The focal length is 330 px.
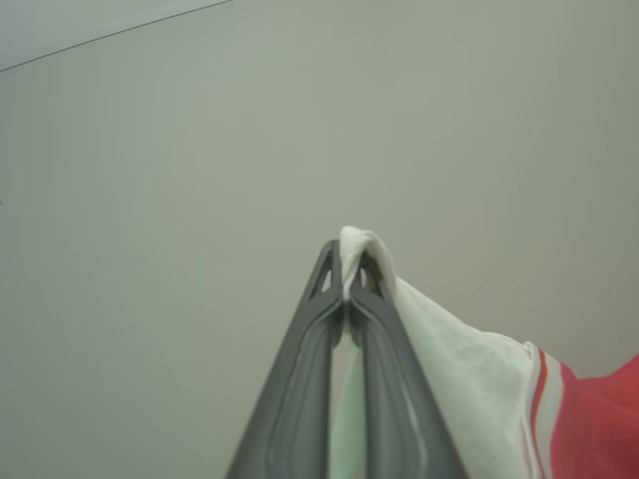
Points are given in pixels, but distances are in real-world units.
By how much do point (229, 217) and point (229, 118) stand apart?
114 mm

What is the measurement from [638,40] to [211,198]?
61.8cm

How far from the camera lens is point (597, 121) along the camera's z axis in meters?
0.403

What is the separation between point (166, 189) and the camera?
0.389 m

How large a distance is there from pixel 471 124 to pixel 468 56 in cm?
9.1

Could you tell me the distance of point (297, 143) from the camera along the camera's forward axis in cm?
39.5

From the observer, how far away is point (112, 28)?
36.7cm

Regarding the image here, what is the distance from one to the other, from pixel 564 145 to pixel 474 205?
0.152m

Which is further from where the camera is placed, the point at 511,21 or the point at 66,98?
the point at 511,21

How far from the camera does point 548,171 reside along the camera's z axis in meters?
0.395

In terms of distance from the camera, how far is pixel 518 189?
0.392 meters

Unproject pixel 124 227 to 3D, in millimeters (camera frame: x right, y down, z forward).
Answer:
(-227, -14, 383)

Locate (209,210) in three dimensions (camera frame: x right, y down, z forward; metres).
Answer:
(-0.130, -0.035, 0.389)

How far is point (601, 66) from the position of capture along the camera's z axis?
1.333 ft

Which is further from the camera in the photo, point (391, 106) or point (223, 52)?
point (391, 106)

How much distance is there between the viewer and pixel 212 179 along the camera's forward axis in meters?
0.390

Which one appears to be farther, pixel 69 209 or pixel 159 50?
pixel 69 209

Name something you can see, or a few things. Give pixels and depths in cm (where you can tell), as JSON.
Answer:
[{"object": "white sleeve", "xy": [471, 372]}, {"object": "pale table", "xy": [106, 233], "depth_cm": 38.3}]
